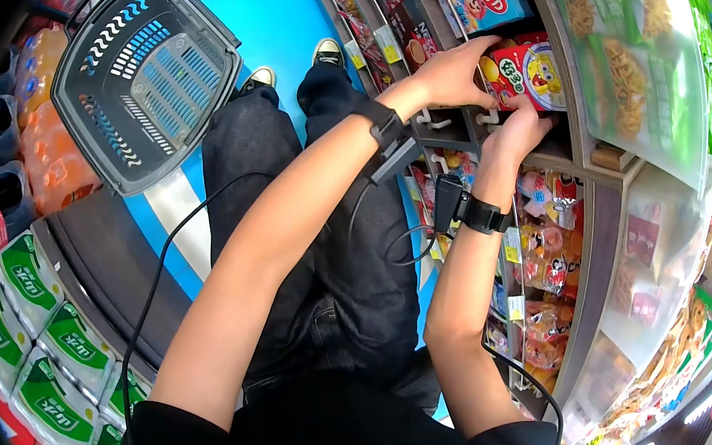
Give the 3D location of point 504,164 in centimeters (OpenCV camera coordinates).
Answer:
(16.7, -6.8, 27.3)

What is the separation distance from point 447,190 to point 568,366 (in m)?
0.462

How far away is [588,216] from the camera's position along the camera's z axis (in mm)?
235

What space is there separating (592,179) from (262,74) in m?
0.819

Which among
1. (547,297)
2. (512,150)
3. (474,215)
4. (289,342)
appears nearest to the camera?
(512,150)

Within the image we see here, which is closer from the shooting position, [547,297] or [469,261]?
[469,261]

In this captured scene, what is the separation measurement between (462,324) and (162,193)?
0.965 meters

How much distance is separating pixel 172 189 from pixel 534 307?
1144mm

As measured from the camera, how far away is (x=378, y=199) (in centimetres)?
37.5

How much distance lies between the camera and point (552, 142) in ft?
0.953

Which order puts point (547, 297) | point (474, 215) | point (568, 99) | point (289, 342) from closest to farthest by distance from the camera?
point (568, 99) → point (474, 215) → point (289, 342) → point (547, 297)

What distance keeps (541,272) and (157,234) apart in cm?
113.5

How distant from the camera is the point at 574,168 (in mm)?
230

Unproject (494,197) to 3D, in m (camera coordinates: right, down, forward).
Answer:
(0.159, -0.031, 0.288)

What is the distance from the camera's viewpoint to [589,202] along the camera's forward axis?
0.744 ft

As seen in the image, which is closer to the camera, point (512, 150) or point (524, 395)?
point (512, 150)

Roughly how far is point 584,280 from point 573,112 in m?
0.236

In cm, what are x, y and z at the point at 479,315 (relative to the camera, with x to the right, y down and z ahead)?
(15.9, 11.9, 31.4)

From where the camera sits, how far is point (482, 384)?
235 millimetres

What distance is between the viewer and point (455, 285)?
316 mm

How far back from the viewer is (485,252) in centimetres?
30.2

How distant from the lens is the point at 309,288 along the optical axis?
1.341 feet
